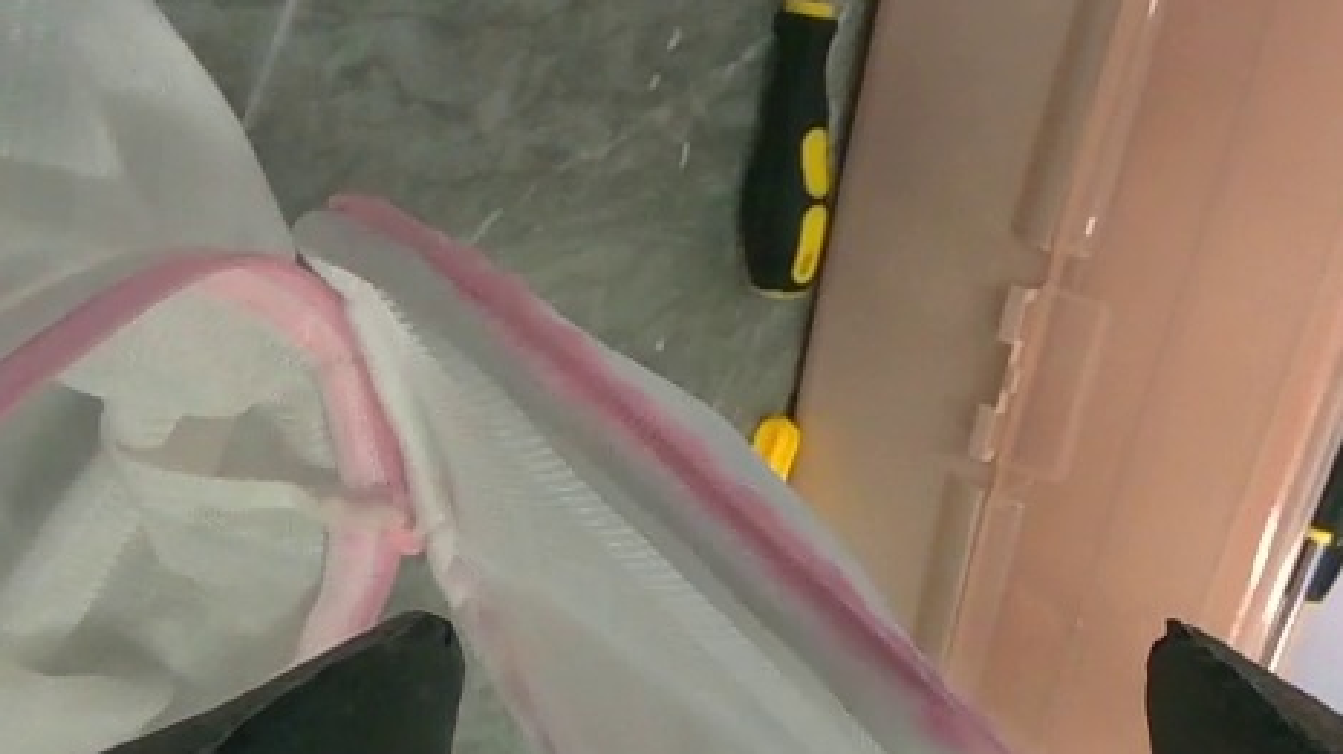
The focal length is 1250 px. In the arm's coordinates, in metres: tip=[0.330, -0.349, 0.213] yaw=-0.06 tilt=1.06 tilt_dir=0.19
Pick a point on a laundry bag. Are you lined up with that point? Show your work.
Laundry bag: at (64, 426)
Where the gripper would land if lowered straight down: (797, 639)
Error right in the image ~ 0.006 m (measured in the arm's xy plane; from this camera angle, the point appears left of the landing spot)
Error up in the image ~ -0.039 m (measured in the arm's xy plane; from this camera angle, the point appears above the landing spot)
Image right, in the arm's axes = (cos(yaw), sin(yaw)) = (cos(-0.06), sin(-0.06)) = (0.998, -0.060)
Image up, in the arm's axes = (-sin(yaw), cos(yaw)) = (0.060, 0.998)
Move = error right * image right + error up * image up = 0.006 * (0.998, -0.060) + (-0.039) * (0.060, 0.998) = (0.004, -0.039) m
Goal = tip + move = (0.330, -0.349) + (0.004, -0.039) = (0.334, -0.388) m
Length of the move = sqrt(0.004**2 + (-0.039)**2) = 0.039 m
Lined up (within 0.02 m)? 0.039 >= 0.02, so no
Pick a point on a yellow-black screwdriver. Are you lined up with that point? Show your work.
Yellow-black screwdriver: at (787, 183)
Where the gripper would land if lowered straight down: (797, 639)
Error right in the image ~ 0.254 m
Error up in the image ~ -0.080 m (measured in the arm's xy plane; from this camera angle, the point appears above the landing spot)
Image right, in the arm's axes = (cos(yaw), sin(yaw)) = (cos(-0.06), sin(-0.06)) = (0.998, -0.060)
Image up, in the arm's axes = (-sin(yaw), cos(yaw)) = (0.060, 0.998)
Move = error right * image right + error up * image up = 0.254 * (0.998, -0.060) + (-0.080) * (0.060, 0.998) = (0.249, -0.095) m
Goal = tip + move = (0.330, -0.349) + (0.249, -0.095) = (0.579, -0.444) m
Length of the move = sqrt(0.249**2 + (-0.095)**2) = 0.267 m
Lined up (within 0.02 m)? 0.267 >= 0.02, so no
